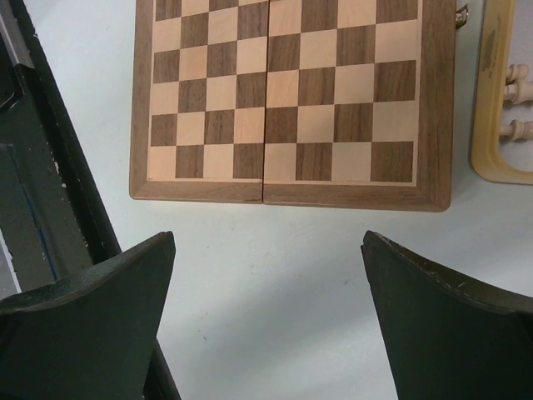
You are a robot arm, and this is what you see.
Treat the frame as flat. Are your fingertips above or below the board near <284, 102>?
Below
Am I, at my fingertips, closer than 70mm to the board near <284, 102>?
No
